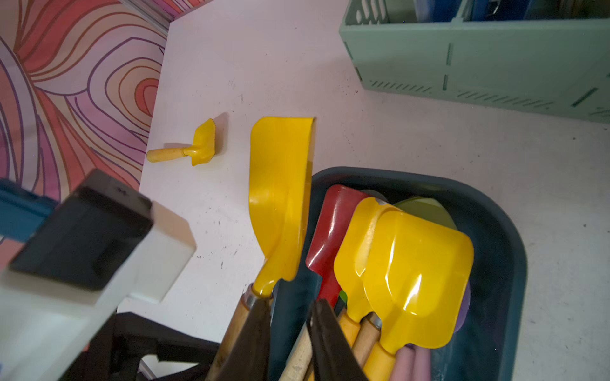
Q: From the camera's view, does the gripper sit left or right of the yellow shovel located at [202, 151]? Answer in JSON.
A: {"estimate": "right"}
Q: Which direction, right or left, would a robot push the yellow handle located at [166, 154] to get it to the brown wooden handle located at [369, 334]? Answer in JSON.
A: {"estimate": "right"}
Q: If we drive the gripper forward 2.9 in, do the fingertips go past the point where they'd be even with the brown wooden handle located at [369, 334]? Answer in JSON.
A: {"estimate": true}
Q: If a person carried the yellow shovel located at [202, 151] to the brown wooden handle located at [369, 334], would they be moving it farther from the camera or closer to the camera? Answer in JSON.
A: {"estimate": "closer"}
